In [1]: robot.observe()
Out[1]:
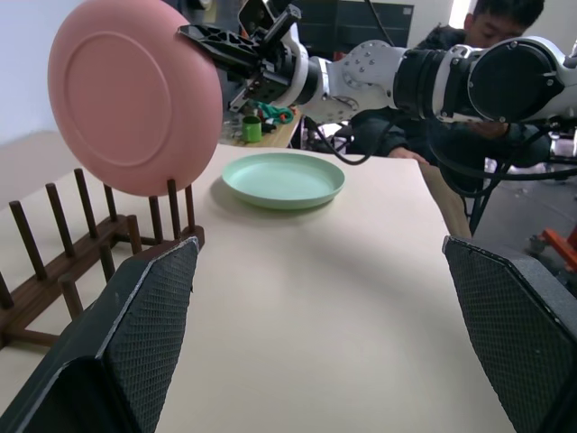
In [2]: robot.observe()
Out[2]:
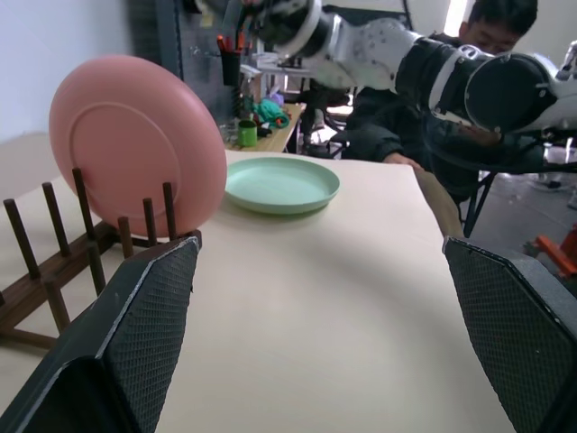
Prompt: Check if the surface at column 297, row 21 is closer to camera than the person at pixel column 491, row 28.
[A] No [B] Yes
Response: B

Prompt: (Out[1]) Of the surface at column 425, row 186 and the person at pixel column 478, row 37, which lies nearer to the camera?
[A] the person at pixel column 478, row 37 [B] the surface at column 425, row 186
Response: B

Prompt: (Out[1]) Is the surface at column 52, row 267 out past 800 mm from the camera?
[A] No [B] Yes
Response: A

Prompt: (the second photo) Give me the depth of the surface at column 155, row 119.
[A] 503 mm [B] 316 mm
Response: B

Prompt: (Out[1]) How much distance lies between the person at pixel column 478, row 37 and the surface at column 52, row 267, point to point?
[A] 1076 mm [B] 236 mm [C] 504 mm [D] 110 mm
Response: A

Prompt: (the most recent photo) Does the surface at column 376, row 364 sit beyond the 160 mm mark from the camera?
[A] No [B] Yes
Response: B

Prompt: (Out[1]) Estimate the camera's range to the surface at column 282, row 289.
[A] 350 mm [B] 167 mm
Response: A

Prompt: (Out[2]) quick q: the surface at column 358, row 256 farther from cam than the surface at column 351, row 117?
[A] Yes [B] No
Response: B

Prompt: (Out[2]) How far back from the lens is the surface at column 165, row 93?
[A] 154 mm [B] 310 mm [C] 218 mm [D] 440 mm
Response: B

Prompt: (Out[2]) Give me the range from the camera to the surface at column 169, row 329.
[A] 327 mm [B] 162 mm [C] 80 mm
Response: C

